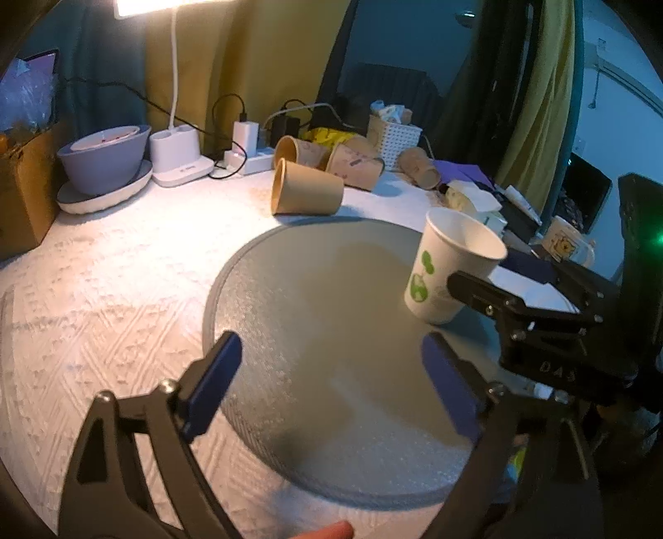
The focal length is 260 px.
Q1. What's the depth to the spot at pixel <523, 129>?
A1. In camera coordinates, the spot at pixel <523, 129> has a depth of 72.3 cm.

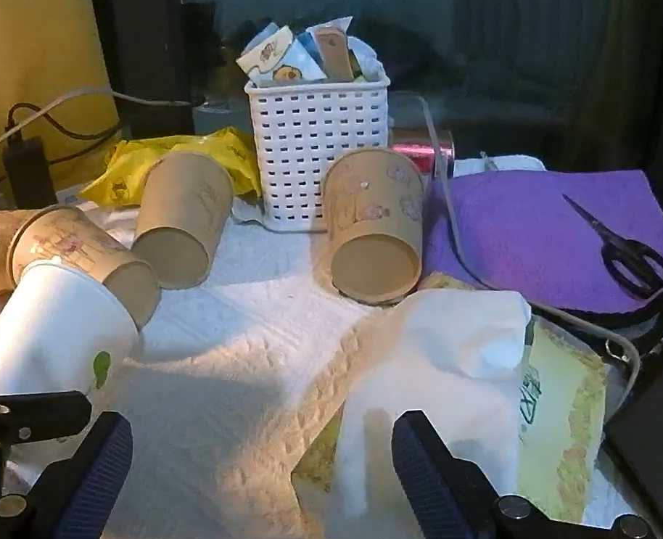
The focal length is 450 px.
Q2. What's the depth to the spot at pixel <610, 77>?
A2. In camera coordinates, the spot at pixel <610, 77> has a depth of 66.5 cm.

